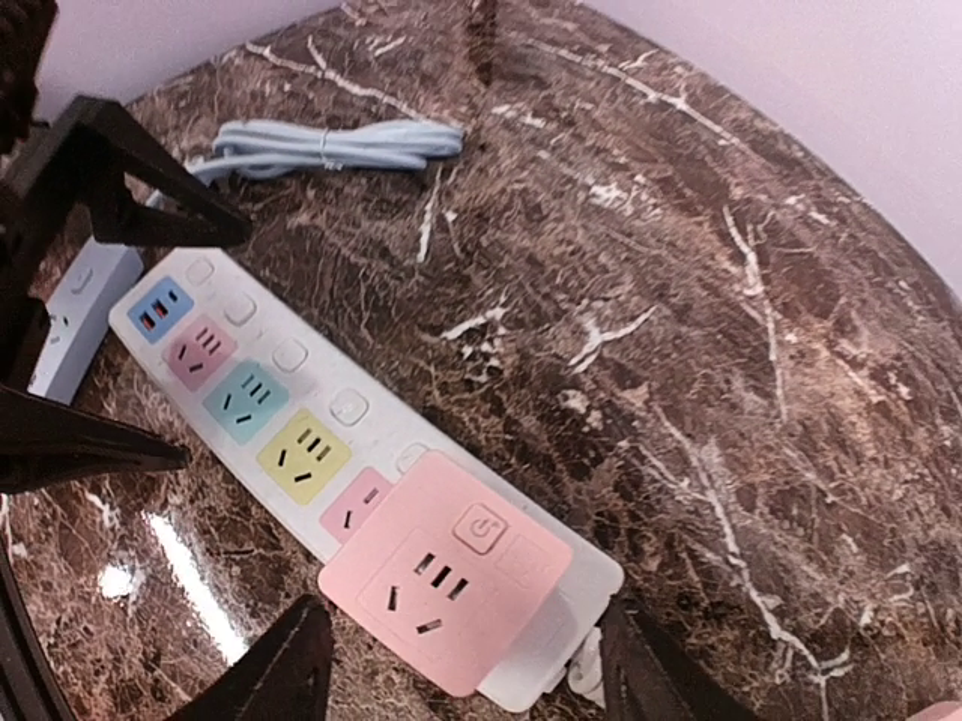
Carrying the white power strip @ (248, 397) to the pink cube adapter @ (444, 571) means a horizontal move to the right in the frame.
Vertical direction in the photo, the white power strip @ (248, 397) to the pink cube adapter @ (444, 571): down.
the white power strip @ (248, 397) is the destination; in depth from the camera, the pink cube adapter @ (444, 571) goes farther
